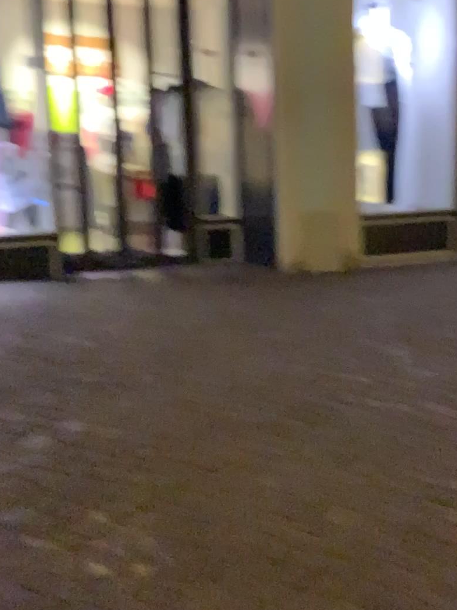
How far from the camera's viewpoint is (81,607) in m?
2.34

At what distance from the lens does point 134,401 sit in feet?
12.4

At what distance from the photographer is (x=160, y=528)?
274 centimetres

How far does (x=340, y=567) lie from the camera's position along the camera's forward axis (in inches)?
100.0

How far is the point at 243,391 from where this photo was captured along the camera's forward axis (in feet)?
12.9

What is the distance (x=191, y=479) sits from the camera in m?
3.07

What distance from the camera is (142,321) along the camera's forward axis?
4.92 m

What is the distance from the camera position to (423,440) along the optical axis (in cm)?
342

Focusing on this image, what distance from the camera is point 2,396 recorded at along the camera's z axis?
3745 millimetres
